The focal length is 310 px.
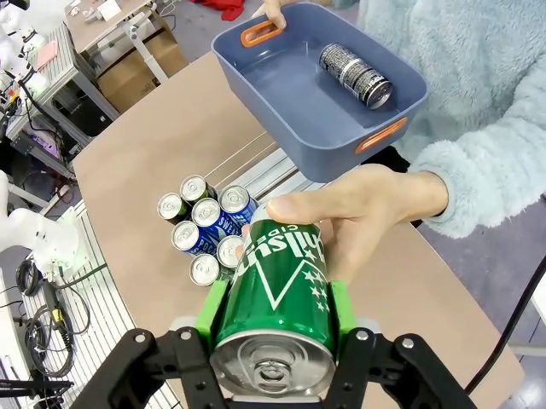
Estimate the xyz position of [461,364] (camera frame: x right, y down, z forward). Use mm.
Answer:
(365, 295, 460)

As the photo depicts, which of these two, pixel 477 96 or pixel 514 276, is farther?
pixel 514 276

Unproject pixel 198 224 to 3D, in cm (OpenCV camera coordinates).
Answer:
(-12.2, 2.2, 50.2)

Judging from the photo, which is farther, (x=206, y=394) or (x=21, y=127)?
(x=21, y=127)

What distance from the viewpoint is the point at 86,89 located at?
1499 millimetres

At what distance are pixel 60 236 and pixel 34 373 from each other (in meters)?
0.52

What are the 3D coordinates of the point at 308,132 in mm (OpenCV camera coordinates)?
(52, -112, 424)

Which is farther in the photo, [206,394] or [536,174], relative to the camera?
[536,174]

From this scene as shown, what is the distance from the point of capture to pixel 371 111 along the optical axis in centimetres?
41.8

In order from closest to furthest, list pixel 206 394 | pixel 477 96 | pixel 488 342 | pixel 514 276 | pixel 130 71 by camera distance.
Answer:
pixel 206 394
pixel 477 96
pixel 488 342
pixel 514 276
pixel 130 71

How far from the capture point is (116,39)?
6.102 ft

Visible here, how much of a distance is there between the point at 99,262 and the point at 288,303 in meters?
0.92

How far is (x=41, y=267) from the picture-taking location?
0.80 meters

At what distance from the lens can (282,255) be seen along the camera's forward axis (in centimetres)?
13.1

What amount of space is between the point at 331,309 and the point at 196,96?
80.6 cm

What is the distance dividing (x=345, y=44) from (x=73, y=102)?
7.475 feet

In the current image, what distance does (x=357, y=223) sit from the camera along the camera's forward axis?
0.715ft

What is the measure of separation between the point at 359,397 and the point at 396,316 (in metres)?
0.52

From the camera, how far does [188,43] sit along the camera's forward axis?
2.21 meters

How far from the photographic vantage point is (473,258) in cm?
133.7

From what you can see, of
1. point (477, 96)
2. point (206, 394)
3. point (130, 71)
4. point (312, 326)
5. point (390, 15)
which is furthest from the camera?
point (130, 71)

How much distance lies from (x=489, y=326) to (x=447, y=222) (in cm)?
39.7

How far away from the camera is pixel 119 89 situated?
1708 millimetres
